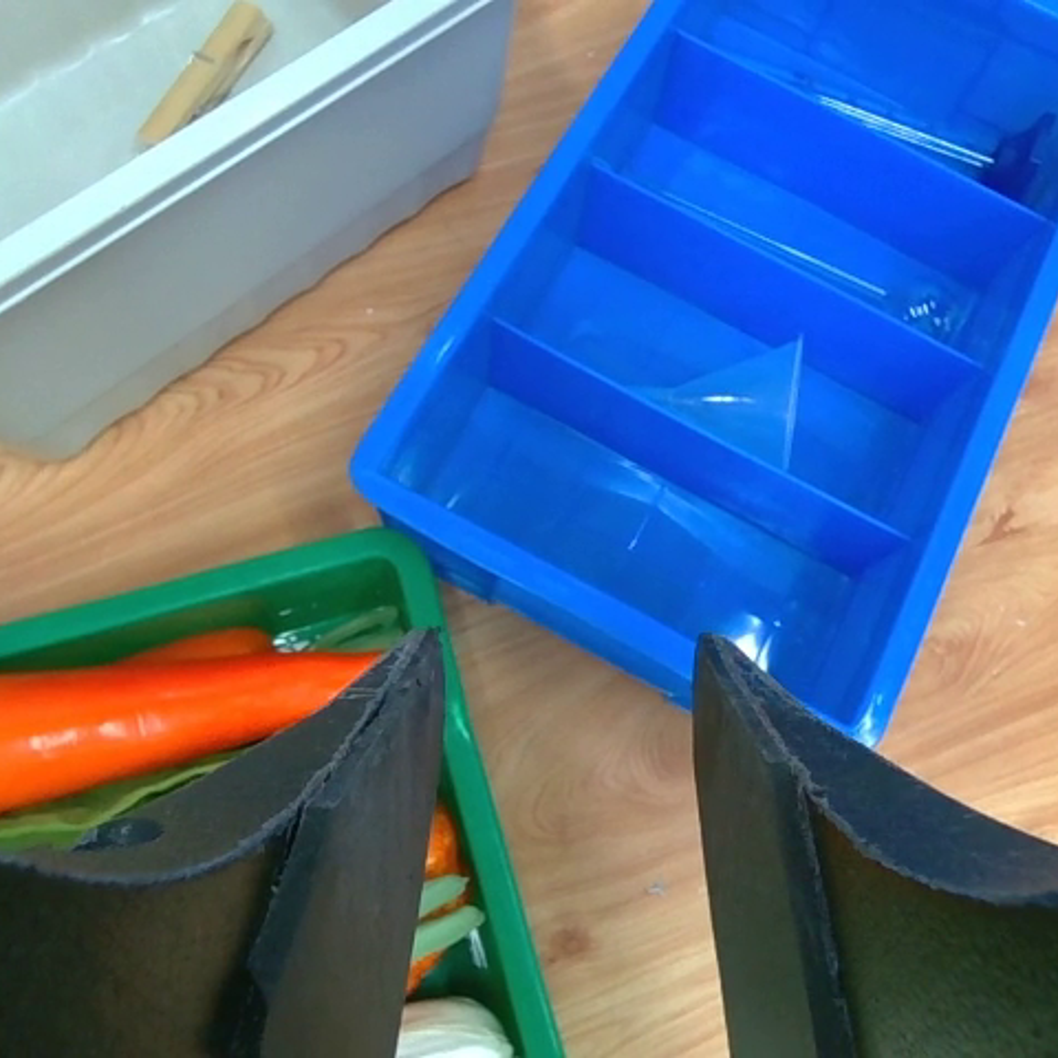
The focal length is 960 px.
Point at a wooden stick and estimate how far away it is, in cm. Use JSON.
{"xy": [217, 65], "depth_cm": 43.5}
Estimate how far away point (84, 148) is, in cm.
43.0
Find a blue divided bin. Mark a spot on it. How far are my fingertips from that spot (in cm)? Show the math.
Where the fingertips would meet: at (565, 650), depth ≈ 14.9 cm
Blue divided bin: at (677, 450), depth ≈ 38.4 cm
Forward = object depth - fingertip depth = 38.4 - 14.9 = 23.5 cm
Right of the fingertips ≈ 4.3 cm
Down from the fingertips ≈ -5.3 cm
Distance = √(forward² + right² + down²) = √(23.5² + 4.3² + (-5.3)²) = 24.5 cm
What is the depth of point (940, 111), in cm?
47.6
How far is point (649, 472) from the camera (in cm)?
41.3
